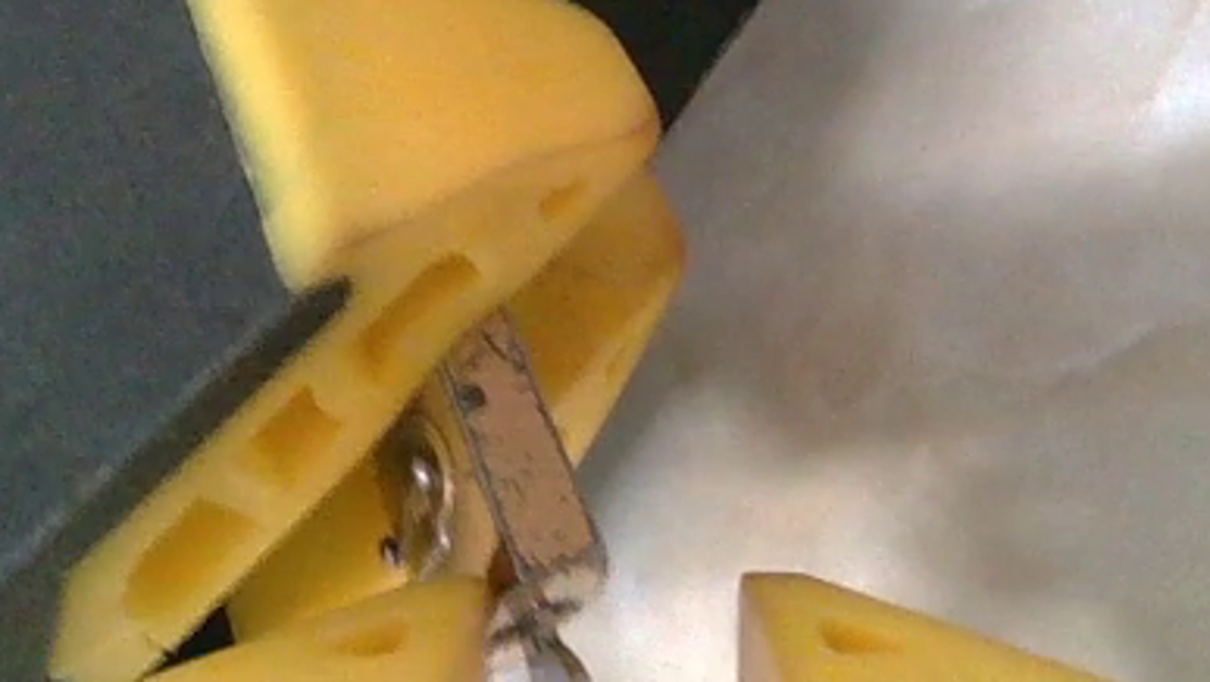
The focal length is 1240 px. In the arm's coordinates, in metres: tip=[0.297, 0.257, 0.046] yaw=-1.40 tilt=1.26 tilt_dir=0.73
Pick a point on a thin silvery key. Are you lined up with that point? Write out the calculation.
Thin silvery key: pixel (554, 555)
Where the gripper would land if lowered vertically: (615, 634)
Gap right in the picture ≈ -0.005 m
Gap up in the picture ≈ 0.006 m
Picture right, in the arm's axes = (cos(yaw), sin(yaw)) = (cos(-1.40), sin(-1.40)) = (0.170, -0.985)
Picture up, in the arm's axes = (-sin(yaw), cos(yaw)) = (0.985, 0.170)
Move = gap right * picture right + gap up * picture up = -0.005 * (0.170, -0.985) + 0.006 * (0.985, 0.170) = (0.005, 0.006) m
Goal = tip + move = (0.297, 0.257) + (0.005, 0.006) = (0.302, 0.263) m
Length of the move = sqrt(0.005^2 + 0.006^2) = 0.008 m
Lined up (within 0.02 m)? 0.008 < 0.02, so yes
